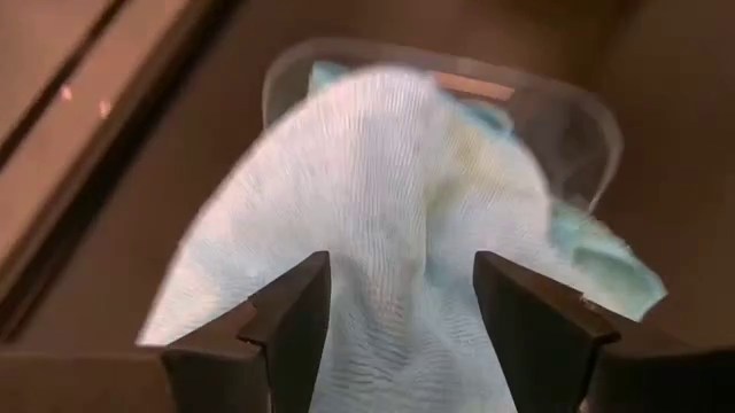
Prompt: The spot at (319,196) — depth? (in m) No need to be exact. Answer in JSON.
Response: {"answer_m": 0.13}

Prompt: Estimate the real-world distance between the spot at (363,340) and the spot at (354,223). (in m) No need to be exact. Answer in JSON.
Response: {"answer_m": 0.04}

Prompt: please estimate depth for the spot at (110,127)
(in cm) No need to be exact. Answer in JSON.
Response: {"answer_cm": 29}

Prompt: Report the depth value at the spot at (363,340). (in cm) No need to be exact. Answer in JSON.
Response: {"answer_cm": 12}

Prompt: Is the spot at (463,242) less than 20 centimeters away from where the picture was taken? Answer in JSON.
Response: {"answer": true}

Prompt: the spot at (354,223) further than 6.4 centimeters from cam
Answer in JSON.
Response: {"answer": true}

